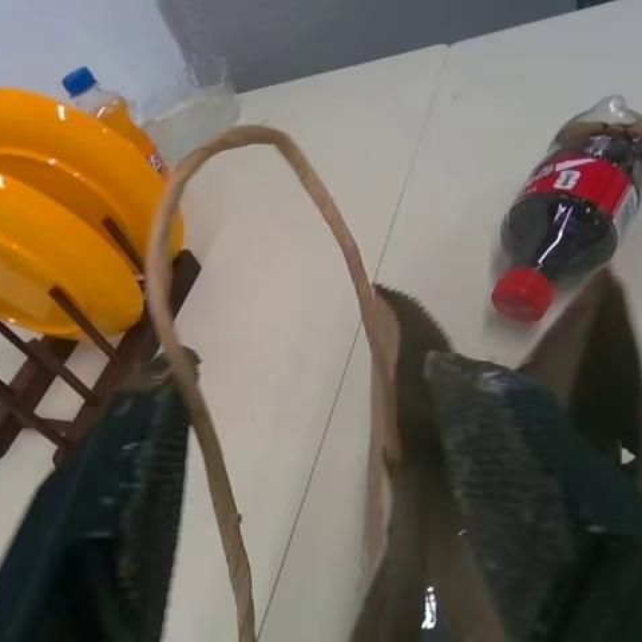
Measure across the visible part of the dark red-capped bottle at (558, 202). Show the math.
Real size ≈ 5.6 cm
Opposite edges: (524, 185), (621, 235)
Size in pixels = √((621 − 524)² + (235 − 185)²) = 109 px
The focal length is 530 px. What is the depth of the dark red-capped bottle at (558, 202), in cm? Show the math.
Distance from the camera = focal length × real size / size in pixels = 530 × 5.6 / 109 = 27.2 cm
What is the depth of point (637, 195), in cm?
29.1
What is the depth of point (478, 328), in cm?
31.3
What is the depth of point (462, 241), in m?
0.36
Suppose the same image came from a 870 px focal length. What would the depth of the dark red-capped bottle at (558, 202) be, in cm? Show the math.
Distance from the camera = focal length × real size / size in pixels = 870 × 5.6 / 109 = 44.7 cm
